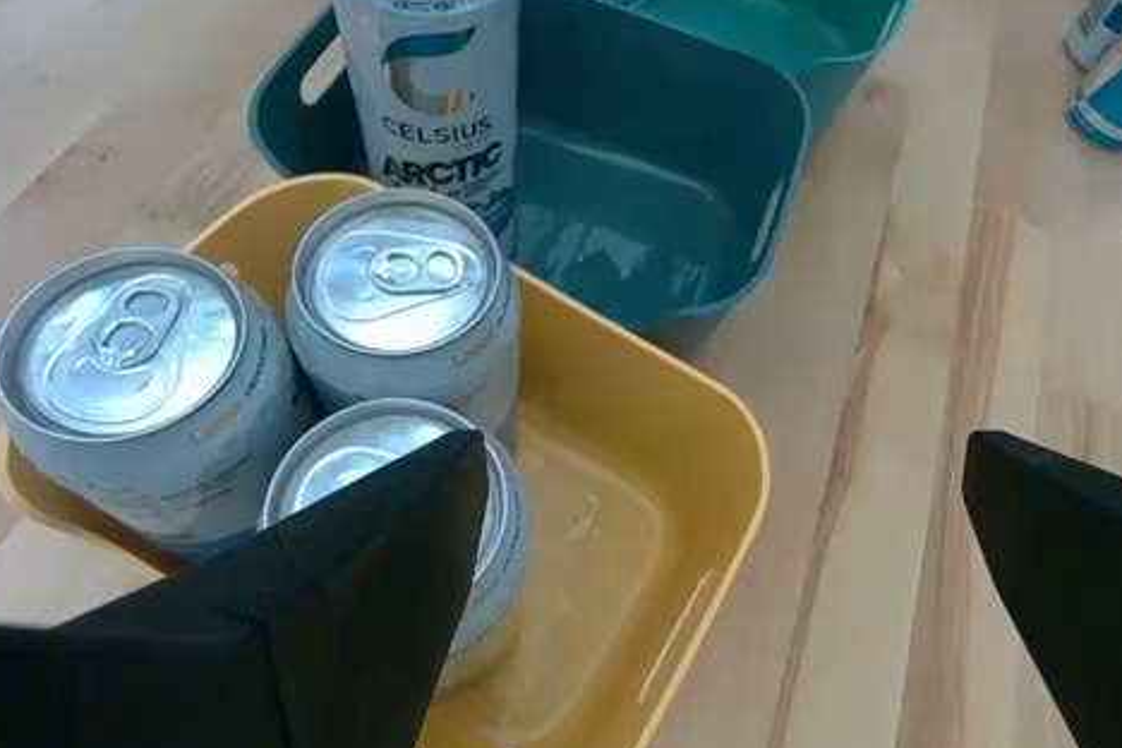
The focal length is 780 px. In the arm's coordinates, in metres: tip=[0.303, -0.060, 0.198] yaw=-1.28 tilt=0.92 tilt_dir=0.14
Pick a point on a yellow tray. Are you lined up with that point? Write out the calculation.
Yellow tray: at (641, 449)
Where the gripper would land if lowered straight down: (583, 680)
Gap right in the picture ≈ 0.016 m
Gap up in the picture ≈ 0.081 m
Picture right, in the arm's axes = (cos(yaw), sin(yaw)) = (cos(-1.28), sin(-1.28)) = (0.287, -0.958)
Picture up, in the arm's axes = (-sin(yaw), cos(yaw)) = (0.958, 0.287)
Move = gap right × picture right + gap up × picture up = 0.016 × (0.287, -0.958) + 0.081 × (0.958, 0.287) = (0.082, 0.008) m
New position = tip + move = (0.303, -0.060) + (0.082, 0.008) = (0.385, -0.052) m
Distance to move = √(0.082² + 0.008²) = 0.082 m
Lined up (within 0.02 m)? 0.082 ≥ 0.02, so no
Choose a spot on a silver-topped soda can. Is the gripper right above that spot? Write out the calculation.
Silver-topped soda can: at (145, 372)
Where the gripper would land if lowered straight down: (583, 680)
Gap right in the picture ≈ -0.122 m
Gap up in the picture ≈ 0.049 m
Picture right, in the arm's axes = (cos(yaw), sin(yaw)) = (cos(-1.28), sin(-1.28)) = (0.287, -0.958)
Picture up, in the arm's axes = (-sin(yaw), cos(yaw)) = (0.958, 0.287)
Move = gap right × picture right + gap up × picture up = -0.122 × (0.287, -0.958) + 0.049 × (0.958, 0.287) = (0.012, 0.131) m
New position = tip + move = (0.303, -0.060) + (0.012, 0.131) = (0.315, 0.071) m
Distance to move = √(0.012² + 0.131²) = 0.132 m
Lined up (within 0.02 m)? 0.132 ≥ 0.02, so no
